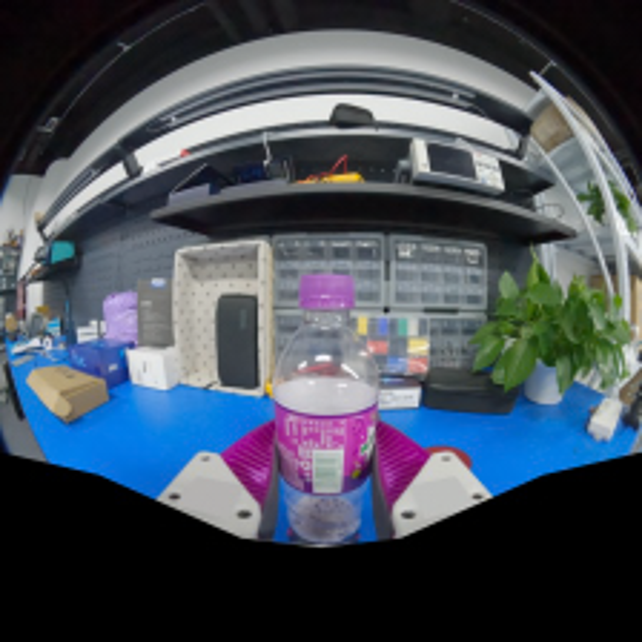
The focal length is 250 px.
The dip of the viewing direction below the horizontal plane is 6 degrees.
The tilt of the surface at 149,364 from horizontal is 89 degrees.
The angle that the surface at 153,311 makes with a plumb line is 4 degrees.
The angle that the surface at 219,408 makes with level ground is 0 degrees.
